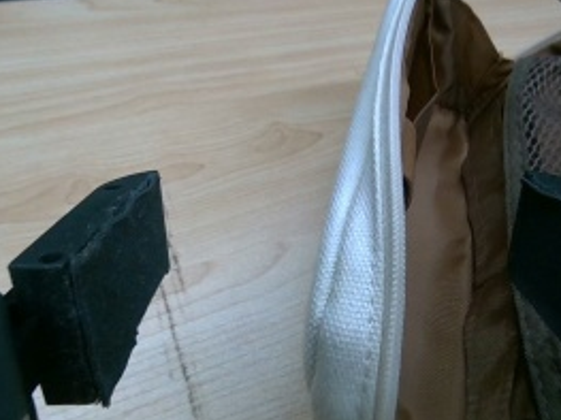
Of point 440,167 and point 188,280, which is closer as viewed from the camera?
point 188,280

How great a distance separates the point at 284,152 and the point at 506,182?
0.364 ft

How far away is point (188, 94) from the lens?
27.0 centimetres

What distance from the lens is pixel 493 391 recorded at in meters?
0.16

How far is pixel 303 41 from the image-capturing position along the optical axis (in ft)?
1.03

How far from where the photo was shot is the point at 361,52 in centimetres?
31.1

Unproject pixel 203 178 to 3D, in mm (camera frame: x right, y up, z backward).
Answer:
(-37, 16, -229)

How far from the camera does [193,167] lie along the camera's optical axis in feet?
0.77

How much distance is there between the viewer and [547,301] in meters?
0.09

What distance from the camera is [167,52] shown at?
0.967 feet

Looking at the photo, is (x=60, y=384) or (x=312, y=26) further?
(x=312, y=26)

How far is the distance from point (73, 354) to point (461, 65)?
0.716ft

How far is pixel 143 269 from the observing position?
96 millimetres

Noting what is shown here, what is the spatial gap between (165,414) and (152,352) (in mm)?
23

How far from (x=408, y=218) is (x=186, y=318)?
0.349ft

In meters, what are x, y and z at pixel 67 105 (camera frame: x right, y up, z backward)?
(-0.115, 0.057, -0.257)

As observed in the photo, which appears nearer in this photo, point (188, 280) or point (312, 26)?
point (188, 280)

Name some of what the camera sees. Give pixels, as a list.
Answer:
- case (367, 276)
